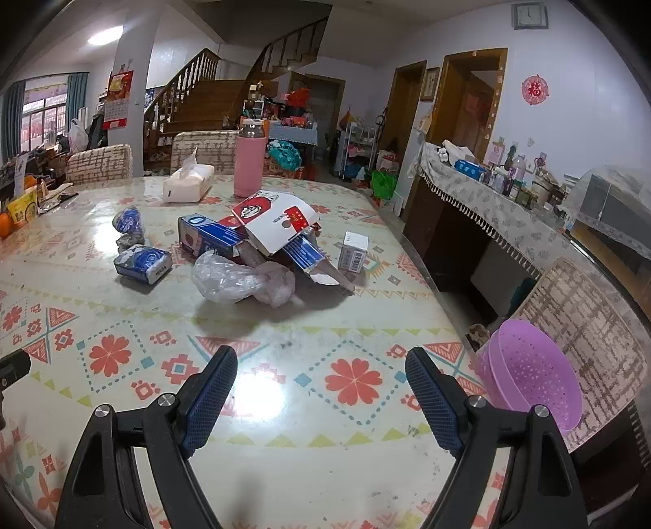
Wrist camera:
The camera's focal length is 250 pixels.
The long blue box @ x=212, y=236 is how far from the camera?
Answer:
28.6 cm or so.
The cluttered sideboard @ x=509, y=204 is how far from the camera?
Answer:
83.0 cm or so.
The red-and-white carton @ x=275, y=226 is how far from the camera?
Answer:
25.2 cm or so.
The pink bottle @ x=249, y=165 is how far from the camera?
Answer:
49.8 cm or so.
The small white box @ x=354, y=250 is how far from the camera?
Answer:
33.0 cm or so.
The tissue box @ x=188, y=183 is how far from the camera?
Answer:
45.5 cm or so.
